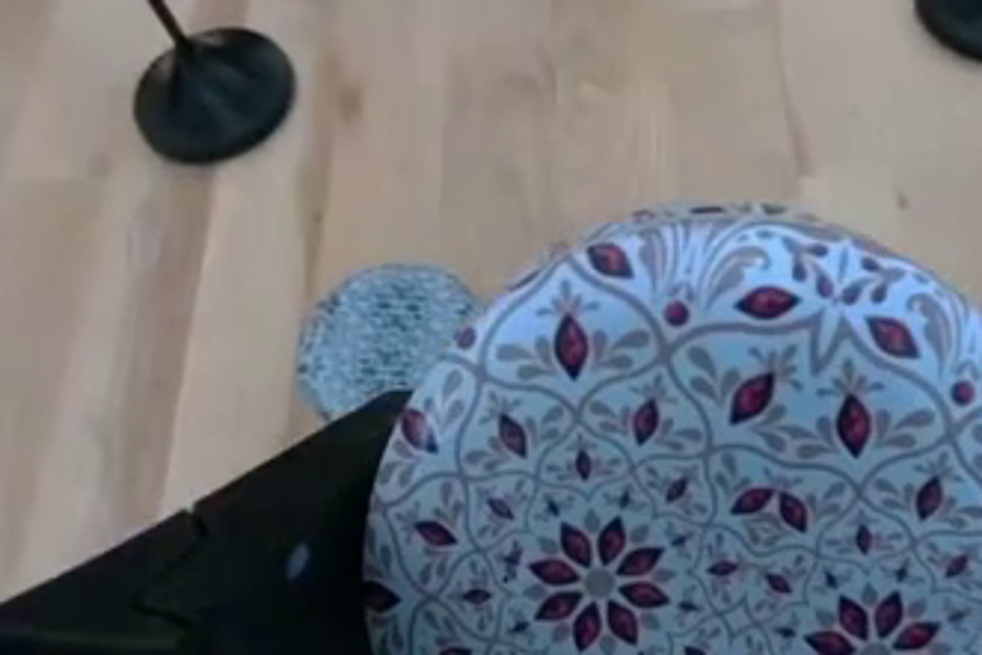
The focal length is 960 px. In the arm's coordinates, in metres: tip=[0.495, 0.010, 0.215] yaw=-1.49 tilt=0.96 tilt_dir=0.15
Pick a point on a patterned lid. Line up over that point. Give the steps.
Patterned lid: pixel (737, 529)
Where the gripper would land: (698, 422)
Gap right in the image ~ 0.003 m
Gap up in the image ~ -0.021 m
Image right, in the arm's axes = (cos(yaw), sin(yaw)) = (cos(-1.49), sin(-1.49)) = (0.081, -0.997)
Image up, in the arm's axes = (-sin(yaw), cos(yaw)) = (0.997, 0.081)
Move = gap right * image right + gap up * image up = 0.003 * (0.081, -0.997) + (-0.021) * (0.997, 0.081) = (-0.021, -0.005) m
New position = tip + move = (0.495, 0.010) + (-0.021, -0.005) = (0.474, 0.005) m
Length of the move = sqrt((-0.021)**2 + (-0.005)**2) = 0.022 m
Lined up before moving (within 0.02 m)? 0.022 >= 0.02, so no
